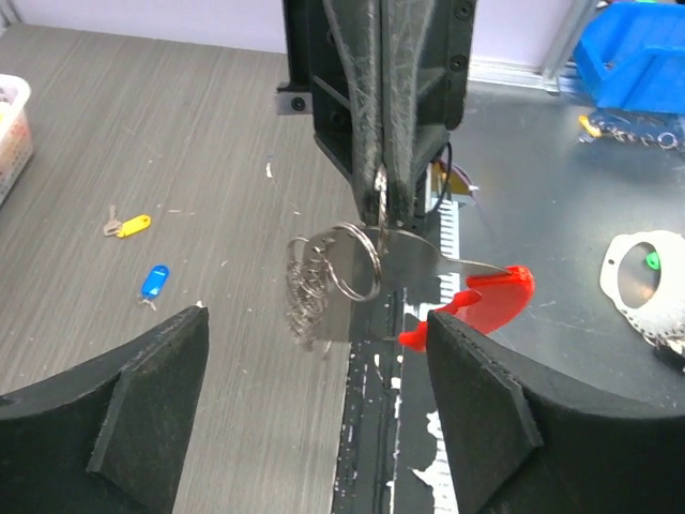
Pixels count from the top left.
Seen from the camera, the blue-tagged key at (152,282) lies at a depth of 57.0 centimeters.
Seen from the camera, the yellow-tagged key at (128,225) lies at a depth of 61.4 centimeters.
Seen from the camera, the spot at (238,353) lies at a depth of 53.5 centimeters.
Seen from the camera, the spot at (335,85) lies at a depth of 17.7 centimeters.
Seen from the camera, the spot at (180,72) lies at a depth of 79.4 centimeters.
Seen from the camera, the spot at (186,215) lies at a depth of 63.4 centimeters.
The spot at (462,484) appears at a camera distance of 11.2 centimeters.
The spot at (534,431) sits 7.5 centimeters from the camera.
